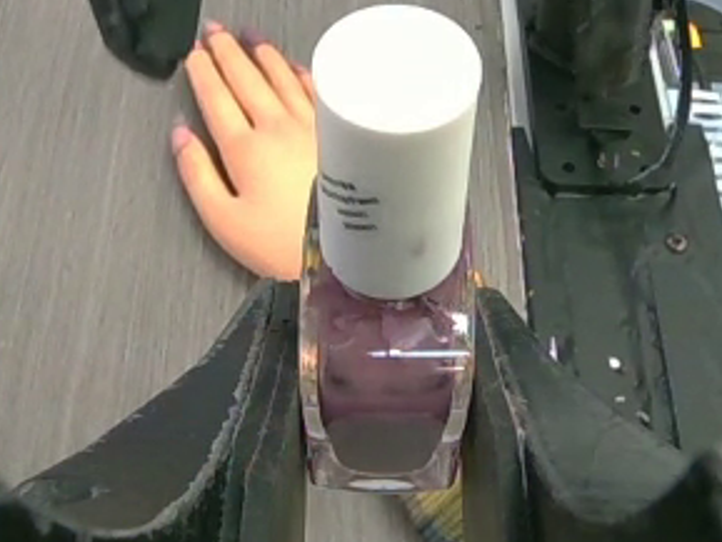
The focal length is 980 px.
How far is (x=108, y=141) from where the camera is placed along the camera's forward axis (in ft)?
1.615

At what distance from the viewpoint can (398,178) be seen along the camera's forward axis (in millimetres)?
88

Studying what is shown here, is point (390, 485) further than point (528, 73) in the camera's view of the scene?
No

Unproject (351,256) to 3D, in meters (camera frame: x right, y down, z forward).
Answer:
(-0.001, -0.002, 0.100)

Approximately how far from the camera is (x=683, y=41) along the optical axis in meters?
0.524

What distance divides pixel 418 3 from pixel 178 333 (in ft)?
0.790

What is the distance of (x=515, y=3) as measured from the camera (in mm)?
557

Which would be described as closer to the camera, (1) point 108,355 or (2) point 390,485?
(2) point 390,485

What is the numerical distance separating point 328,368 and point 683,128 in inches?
17.08

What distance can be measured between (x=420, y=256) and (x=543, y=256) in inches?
14.94

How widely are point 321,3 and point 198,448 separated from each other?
492 mm

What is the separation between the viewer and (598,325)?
0.452 m

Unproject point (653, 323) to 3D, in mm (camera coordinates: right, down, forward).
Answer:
(136, 24, 454)

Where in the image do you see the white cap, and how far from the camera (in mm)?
(395, 146), 84 mm

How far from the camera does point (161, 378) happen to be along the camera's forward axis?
430 mm

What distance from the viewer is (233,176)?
17.98 inches

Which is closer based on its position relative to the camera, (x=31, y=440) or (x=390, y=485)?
(x=390, y=485)

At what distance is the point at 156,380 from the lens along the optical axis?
0.429 m

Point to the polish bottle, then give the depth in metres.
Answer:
[383,375], 0.108 metres
